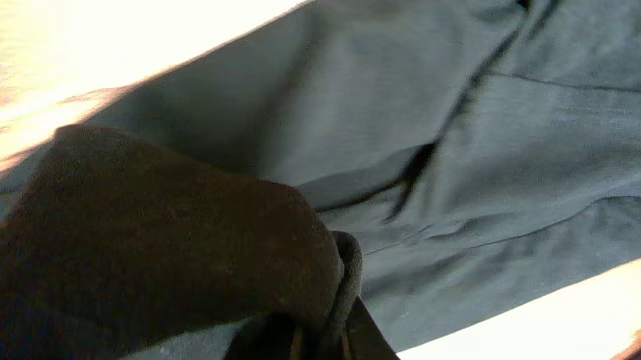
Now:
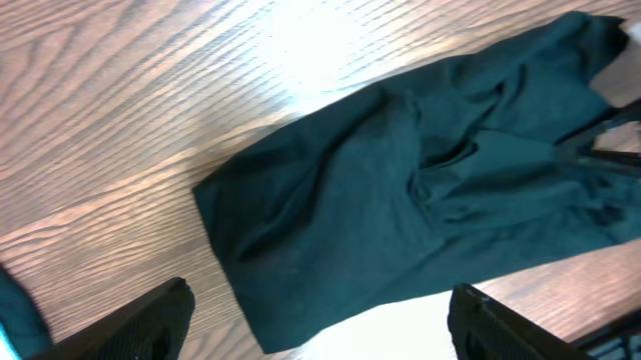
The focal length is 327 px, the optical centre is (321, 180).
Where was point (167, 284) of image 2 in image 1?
on the gripper
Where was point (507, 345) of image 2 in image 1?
on the gripper
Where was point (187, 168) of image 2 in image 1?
out of view
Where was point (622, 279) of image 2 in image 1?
out of view
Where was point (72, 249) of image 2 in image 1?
out of view
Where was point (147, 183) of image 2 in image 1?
out of view
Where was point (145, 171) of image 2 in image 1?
out of view
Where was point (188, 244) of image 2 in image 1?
out of view
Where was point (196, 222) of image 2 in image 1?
out of view
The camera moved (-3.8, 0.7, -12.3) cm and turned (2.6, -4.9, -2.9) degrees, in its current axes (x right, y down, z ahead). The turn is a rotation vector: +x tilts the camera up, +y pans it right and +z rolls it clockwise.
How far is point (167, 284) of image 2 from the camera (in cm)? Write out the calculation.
Same point in image 1: it moves with the camera, so can't triangulate
Depth by eye ≈ 8.5 cm
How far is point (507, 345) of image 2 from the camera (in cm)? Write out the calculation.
Same point in image 1: it moves with the camera, so can't triangulate
Depth by eye ≈ 6.8 cm
